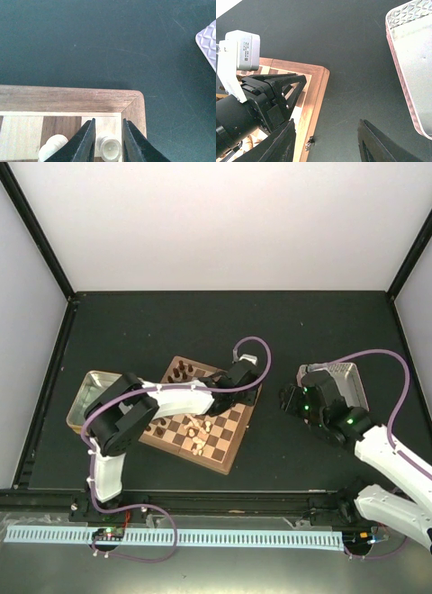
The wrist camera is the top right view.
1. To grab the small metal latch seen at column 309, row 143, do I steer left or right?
left
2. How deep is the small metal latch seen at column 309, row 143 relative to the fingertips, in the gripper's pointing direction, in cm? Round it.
9
